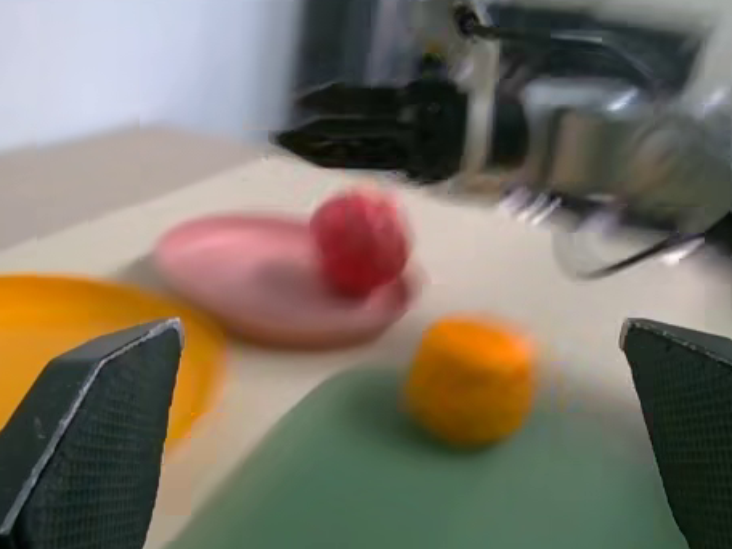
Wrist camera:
Which is the more faraway one, the pink plate or the orange fruit seen at (467, 389)? Answer in JSON. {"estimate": "pink plate"}
Planning a pinch grasp on the orange fruit seen at (467, 389): how wide is it? Answer in m. No need to be exact. Answer in JSON. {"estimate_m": 0.07}
